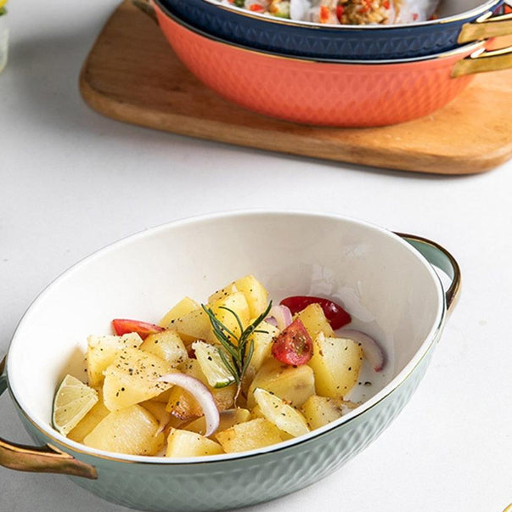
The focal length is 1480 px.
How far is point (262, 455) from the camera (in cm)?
73.7
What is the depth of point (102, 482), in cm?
76.3
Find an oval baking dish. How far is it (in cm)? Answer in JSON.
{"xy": [196, 272], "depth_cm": 93.5}
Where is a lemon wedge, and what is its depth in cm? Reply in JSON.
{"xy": [71, 403], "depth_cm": 82.1}
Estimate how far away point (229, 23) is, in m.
1.084
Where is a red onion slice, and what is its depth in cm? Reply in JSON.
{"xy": [199, 397], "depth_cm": 80.6}
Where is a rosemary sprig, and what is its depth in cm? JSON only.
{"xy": [235, 343], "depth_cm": 85.2}
